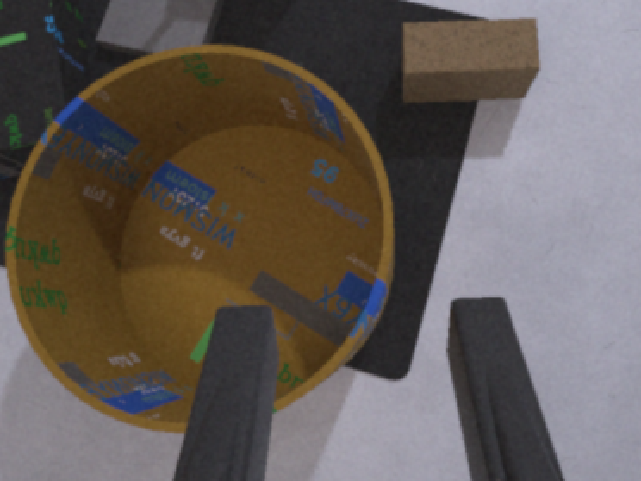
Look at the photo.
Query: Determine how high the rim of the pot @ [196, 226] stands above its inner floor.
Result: 10 centimetres.
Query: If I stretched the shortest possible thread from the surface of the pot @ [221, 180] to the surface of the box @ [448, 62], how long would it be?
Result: 5 centimetres.
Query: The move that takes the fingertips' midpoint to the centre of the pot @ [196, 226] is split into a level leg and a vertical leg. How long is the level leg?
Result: 9 centimetres.
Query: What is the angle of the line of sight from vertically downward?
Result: 11°.
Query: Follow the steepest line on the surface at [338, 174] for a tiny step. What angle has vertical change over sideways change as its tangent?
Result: 0°.
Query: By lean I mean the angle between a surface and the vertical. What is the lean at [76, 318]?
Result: 0°.
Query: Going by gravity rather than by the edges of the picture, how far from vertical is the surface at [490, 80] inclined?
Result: 0°.
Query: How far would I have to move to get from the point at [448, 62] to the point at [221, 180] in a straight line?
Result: 15 centimetres.
